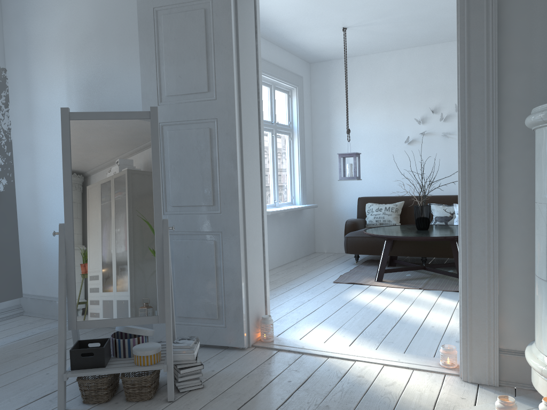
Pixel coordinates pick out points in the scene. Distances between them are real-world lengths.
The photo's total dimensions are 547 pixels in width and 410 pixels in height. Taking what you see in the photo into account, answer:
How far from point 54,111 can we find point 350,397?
10.2 feet

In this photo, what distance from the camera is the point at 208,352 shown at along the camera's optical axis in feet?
9.95

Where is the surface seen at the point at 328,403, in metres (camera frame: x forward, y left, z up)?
(2.27, -0.26, -0.91)

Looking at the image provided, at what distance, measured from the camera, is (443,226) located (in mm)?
5535

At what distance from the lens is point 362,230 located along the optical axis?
5.93 metres

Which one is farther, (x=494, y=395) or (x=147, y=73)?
(x=147, y=73)

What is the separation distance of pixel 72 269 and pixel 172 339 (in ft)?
2.20

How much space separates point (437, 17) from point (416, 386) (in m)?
4.22

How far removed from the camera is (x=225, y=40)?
2.92 m

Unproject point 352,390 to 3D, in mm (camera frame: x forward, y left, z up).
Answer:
(2408, -401, -900)

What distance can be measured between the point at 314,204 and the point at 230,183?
12.0 feet

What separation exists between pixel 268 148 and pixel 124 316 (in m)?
3.86

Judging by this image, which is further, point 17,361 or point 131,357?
point 17,361

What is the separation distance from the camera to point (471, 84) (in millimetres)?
2355

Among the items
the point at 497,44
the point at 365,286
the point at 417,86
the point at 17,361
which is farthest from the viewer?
the point at 417,86

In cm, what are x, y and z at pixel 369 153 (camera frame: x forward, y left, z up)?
(669, -135, 85)

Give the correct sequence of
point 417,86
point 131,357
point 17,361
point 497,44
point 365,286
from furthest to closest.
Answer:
point 417,86 > point 365,286 > point 17,361 > point 131,357 > point 497,44

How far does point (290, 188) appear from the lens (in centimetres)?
652

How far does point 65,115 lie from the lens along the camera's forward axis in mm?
2435

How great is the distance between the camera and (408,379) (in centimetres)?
252

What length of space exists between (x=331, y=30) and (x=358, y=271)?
2.81 meters

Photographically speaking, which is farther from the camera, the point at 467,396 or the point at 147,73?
the point at 147,73

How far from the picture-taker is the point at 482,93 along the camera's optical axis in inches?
92.0
